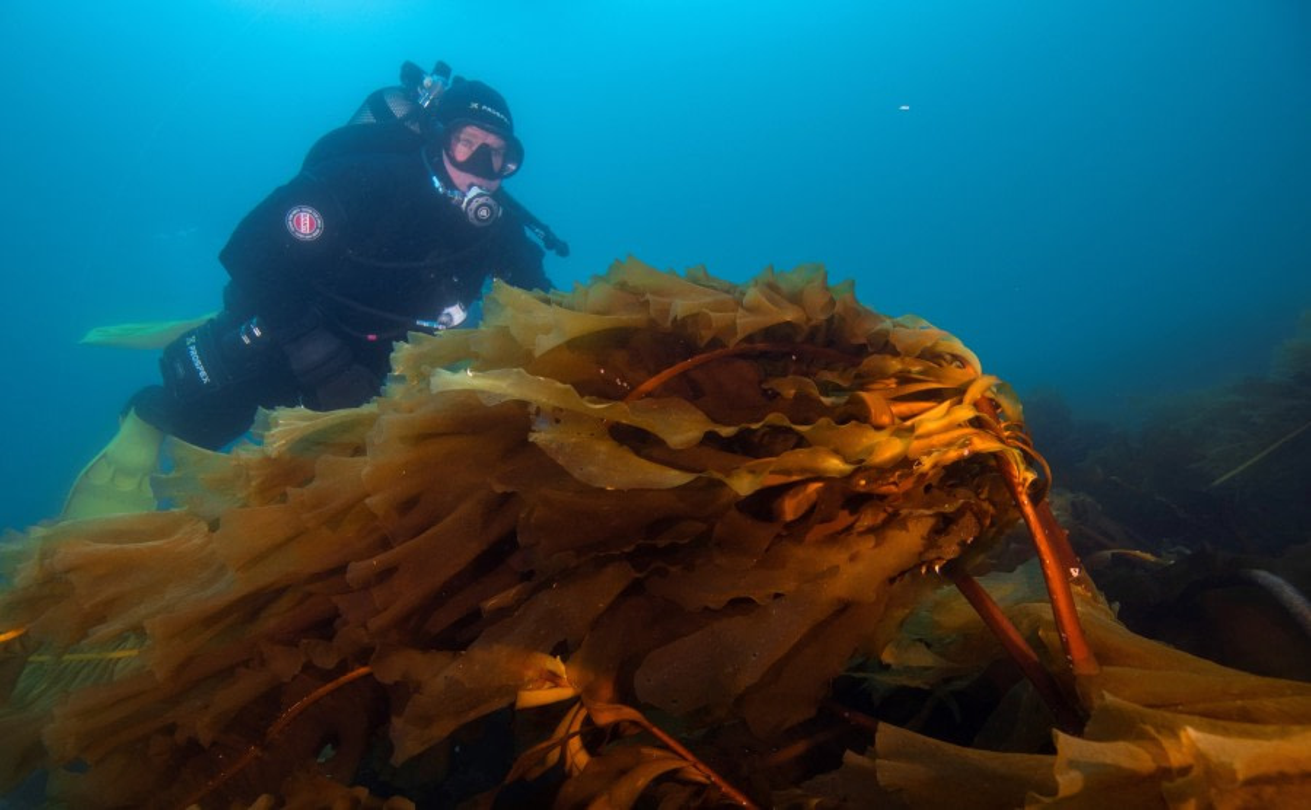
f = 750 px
Operator: Judging from the image, how far is the scuba diver at (x=338, y=277) from the black glove at (x=328, y=370)?
Options: 0.22 metres | 0.85 metres | 0.43 metres
Robot: 0.22 metres
Operator: The surface at (x=363, y=337) or the surface at (x=442, y=560): which one is farther away from the camera?
Options: the surface at (x=442, y=560) | the surface at (x=363, y=337)
Robot: the surface at (x=363, y=337)
Operator: how far behind the surface at (x=651, y=503), depth-wise, is the scuba diver at (x=338, y=277)?
Options: 0.74 metres | 1.08 metres | 0.51 metres
Robot: 1.08 metres
Operator: distance from camera to the black glove at (x=328, y=370)?
Options: 1.59 metres | 7.33 metres | 3.41 metres
Robot: 1.59 metres
Operator: From the camera, how far is the surface at (x=1263, y=440)?
Options: 2.23 metres | 1.39 metres
Robot: 1.39 metres
